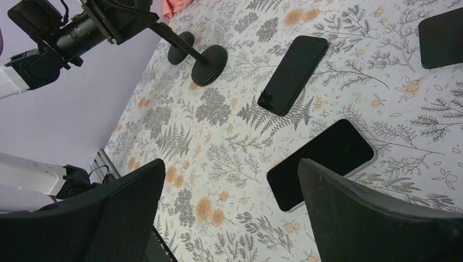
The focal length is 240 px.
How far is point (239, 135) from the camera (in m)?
0.45
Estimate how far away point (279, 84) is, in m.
0.42
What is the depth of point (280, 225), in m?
0.33
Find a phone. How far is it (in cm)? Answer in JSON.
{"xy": [307, 48], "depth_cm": 40.1}
